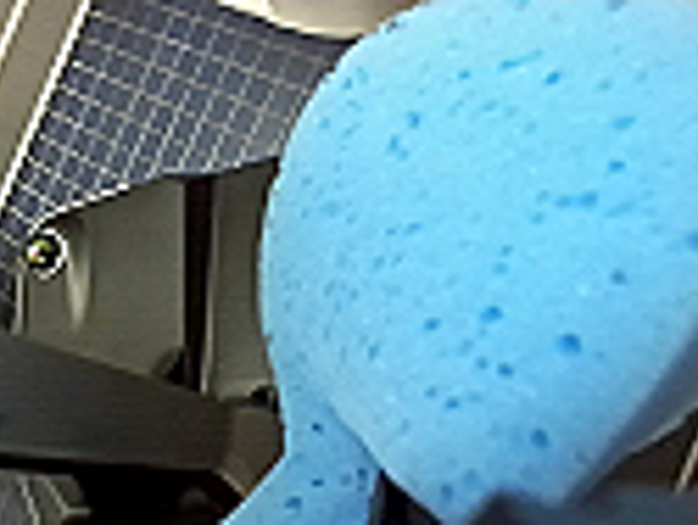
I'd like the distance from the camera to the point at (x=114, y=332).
around 510 millimetres

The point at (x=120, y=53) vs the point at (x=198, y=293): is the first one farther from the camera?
yep

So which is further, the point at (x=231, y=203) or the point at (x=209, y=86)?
the point at (x=209, y=86)

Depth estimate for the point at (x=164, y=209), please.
around 516 millimetres

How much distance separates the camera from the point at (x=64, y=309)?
around 535 millimetres

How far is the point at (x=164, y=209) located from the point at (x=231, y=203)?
around 70 millimetres

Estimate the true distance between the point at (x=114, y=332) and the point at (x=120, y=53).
around 586 millimetres

